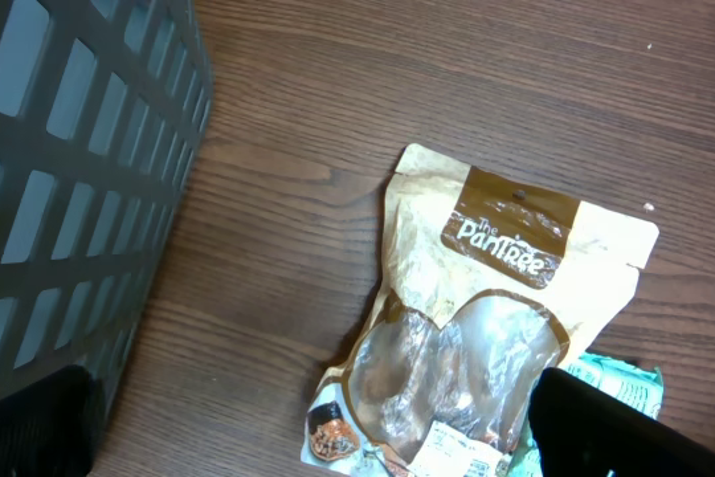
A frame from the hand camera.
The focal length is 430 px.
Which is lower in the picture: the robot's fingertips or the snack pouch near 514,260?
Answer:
the robot's fingertips
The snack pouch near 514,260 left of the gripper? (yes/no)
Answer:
no
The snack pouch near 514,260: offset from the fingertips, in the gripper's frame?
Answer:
130 mm to the right / 54 mm down / 159 mm forward
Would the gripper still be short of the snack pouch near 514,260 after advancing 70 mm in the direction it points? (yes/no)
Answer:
yes
